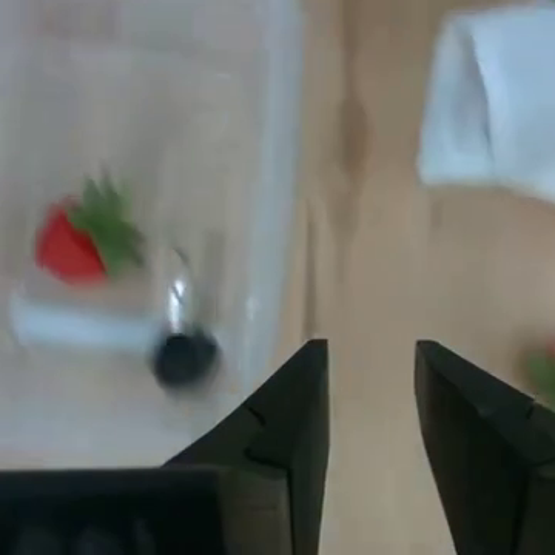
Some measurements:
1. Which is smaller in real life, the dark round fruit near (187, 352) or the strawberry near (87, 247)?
The dark round fruit.
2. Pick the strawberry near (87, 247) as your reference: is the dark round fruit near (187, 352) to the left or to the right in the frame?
Right.
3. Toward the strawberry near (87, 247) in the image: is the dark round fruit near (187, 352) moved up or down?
Up.
